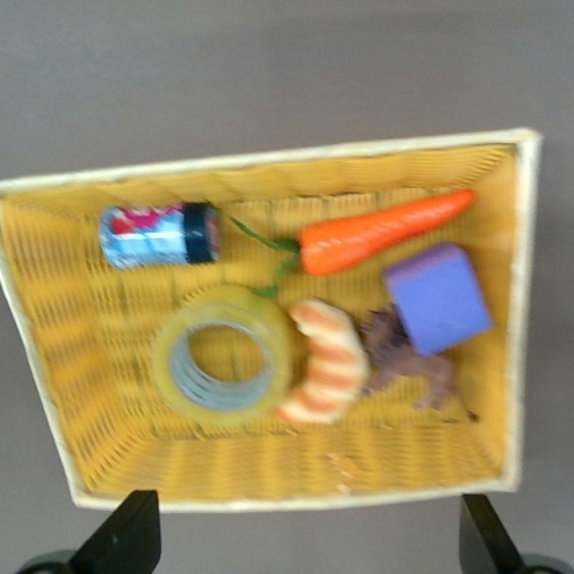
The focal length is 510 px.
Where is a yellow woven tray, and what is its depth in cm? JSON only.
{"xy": [90, 318], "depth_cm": 44.5}
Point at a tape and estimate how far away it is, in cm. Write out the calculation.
Position in the image: (193, 393)
Endpoints: (152, 355), (290, 355)
Size in the image = 290 - 152 = 138 px
Actual size ≈ 10.9 cm
Distance = focal length * actual size / size in the image = 510 * 10.9 / 138 = 40.3 cm
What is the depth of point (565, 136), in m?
0.403
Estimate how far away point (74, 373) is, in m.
0.434
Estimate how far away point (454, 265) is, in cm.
37.7
